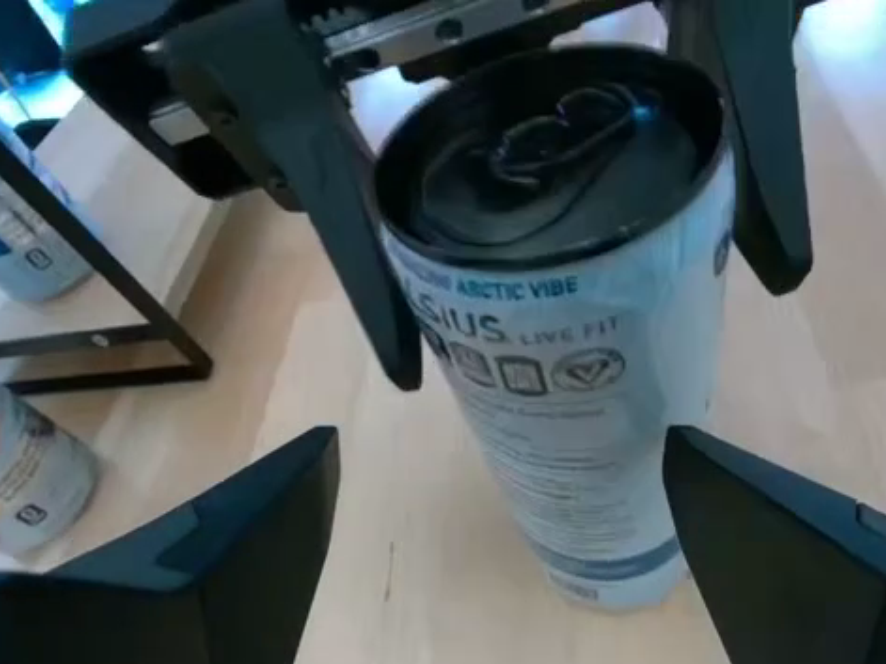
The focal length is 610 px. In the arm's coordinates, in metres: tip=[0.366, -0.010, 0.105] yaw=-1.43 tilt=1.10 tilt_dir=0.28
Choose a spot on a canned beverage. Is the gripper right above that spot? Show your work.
Canned beverage: pixel (557, 175)
Spot straight below the gripper: (565, 637)
Offset right in the image ≈ 0.018 m
Offset up in the image ≈ 0.022 m
Image right, in the arm's axes = (cos(yaw), sin(yaw)) = (cos(-1.43), sin(-1.43)) = (0.140, -0.990)
Image up, in the arm's axes = (-sin(yaw), cos(yaw)) = (0.990, 0.140)
Move = offset right * image right + offset up * image up = 0.018 * (0.140, -0.990) + 0.022 * (0.990, 0.140) = (0.024, -0.015) m
Goal = tip + move = (0.366, -0.010) + (0.024, -0.015) = (0.390, -0.025) m
Distance to move = sqrt(0.024^2 + (-0.015)^2) = 0.028 m
Lined up (within 0.02 m)? 0.028 >= 0.02, so no
